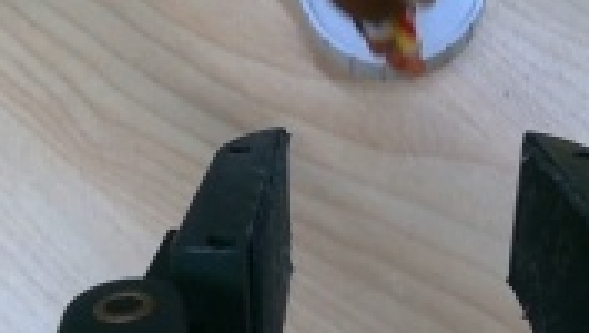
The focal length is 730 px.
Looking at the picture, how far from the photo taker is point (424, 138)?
0.22 meters

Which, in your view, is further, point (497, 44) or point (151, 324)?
point (497, 44)

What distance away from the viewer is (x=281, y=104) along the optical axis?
0.23 m

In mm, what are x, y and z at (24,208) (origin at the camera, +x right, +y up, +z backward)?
(-84, -13, -234)

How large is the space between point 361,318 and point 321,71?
7.8 centimetres

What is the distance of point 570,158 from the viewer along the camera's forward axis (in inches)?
3.86

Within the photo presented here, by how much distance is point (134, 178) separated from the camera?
0.23m

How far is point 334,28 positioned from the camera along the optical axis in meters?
0.22

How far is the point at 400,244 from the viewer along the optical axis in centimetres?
22.0

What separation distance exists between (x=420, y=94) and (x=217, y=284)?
16.1 centimetres

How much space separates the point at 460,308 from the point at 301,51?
0.09 metres

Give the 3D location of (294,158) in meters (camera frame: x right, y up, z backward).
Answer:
(0.001, 0.003, -0.228)

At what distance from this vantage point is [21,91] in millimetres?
241

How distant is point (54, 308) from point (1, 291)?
1.8 centimetres

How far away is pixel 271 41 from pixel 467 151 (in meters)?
0.07

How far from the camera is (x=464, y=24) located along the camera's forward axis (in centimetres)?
21.5

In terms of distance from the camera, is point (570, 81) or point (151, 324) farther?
point (570, 81)

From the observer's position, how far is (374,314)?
0.714 ft

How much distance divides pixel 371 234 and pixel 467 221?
0.03m

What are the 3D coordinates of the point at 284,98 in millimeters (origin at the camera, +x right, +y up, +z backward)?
(-3, 22, -231)
